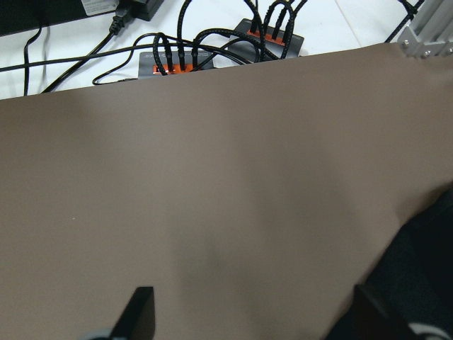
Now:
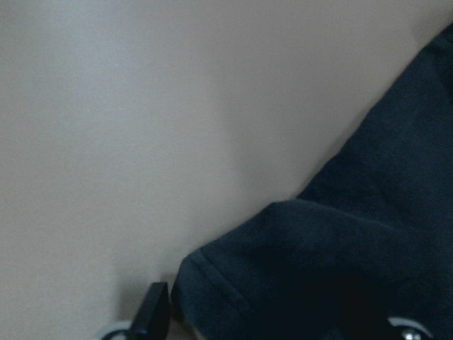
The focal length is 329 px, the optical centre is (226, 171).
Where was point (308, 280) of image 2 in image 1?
out of view
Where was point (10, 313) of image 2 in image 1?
out of view
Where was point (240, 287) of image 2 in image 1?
out of view
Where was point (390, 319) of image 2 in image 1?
on the gripper
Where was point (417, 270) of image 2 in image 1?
out of view
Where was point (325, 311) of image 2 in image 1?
out of view
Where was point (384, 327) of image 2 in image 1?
on the gripper
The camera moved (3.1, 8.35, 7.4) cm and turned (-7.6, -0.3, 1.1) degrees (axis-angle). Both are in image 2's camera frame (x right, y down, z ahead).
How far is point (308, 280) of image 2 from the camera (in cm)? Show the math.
In image 1: out of view, so can't triangulate
Depth by eye: about 14.8 cm
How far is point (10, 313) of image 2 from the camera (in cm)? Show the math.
In image 1: out of view, so can't triangulate
Depth by eye: about 14.4 cm
